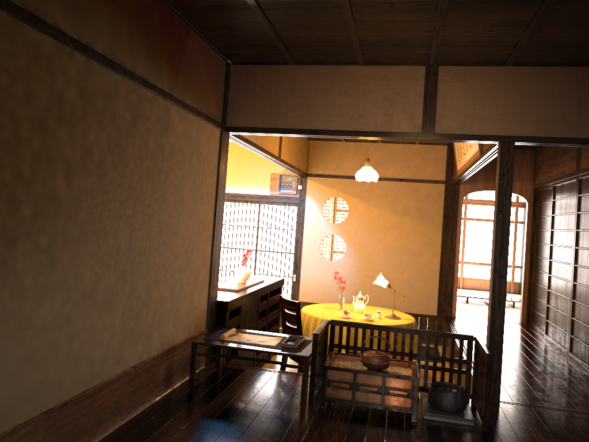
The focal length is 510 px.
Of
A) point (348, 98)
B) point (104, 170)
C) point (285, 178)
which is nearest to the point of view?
point (104, 170)

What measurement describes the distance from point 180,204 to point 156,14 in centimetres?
128

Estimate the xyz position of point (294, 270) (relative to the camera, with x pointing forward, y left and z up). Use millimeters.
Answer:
(8193, -5, -1037)

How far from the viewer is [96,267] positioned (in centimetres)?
269

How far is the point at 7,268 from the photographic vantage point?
6.82ft

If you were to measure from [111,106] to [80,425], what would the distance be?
1.66 m

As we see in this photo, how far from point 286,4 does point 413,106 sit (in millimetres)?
1453

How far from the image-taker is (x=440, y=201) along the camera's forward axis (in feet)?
25.5

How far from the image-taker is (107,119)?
270 centimetres

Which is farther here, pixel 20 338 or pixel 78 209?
pixel 78 209

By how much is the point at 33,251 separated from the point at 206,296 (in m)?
2.15

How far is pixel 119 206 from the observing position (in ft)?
9.41

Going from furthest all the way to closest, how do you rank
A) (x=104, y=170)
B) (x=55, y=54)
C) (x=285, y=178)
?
(x=285, y=178) → (x=104, y=170) → (x=55, y=54)

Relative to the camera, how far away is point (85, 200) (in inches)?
101

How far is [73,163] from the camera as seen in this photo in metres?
2.45

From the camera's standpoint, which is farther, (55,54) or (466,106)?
(466,106)

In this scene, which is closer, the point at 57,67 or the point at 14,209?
the point at 14,209

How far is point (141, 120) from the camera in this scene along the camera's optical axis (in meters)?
3.04

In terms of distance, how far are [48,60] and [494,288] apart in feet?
11.0

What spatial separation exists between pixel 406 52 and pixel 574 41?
1.12 metres

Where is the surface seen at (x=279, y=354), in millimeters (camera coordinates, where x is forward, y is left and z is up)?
(3615, 108, -1049)

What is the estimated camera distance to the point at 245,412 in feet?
10.9

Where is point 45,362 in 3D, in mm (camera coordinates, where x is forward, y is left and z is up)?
(2344, 1144, -717)
